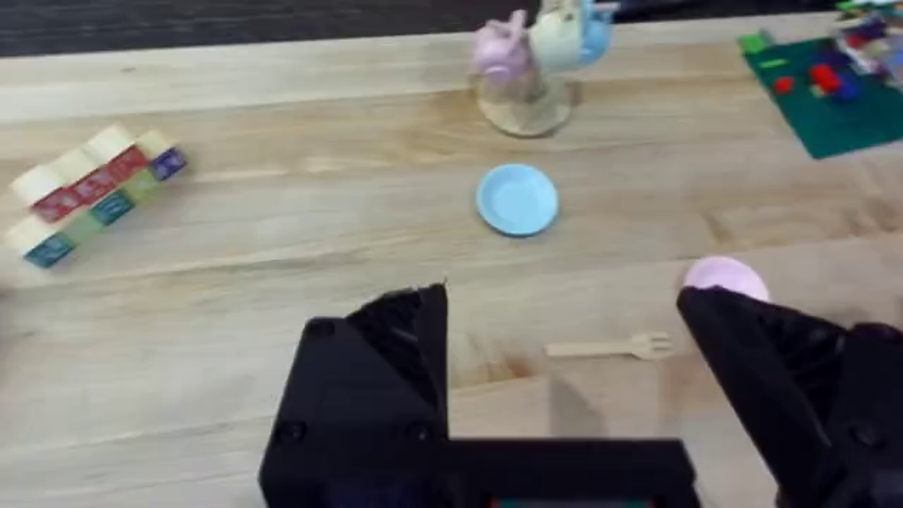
The span of the light blue plate near (515, 198) from edge to edge is 8 cm.
The light blue plate near (515, 198) has a depth from the camera of 51 cm.
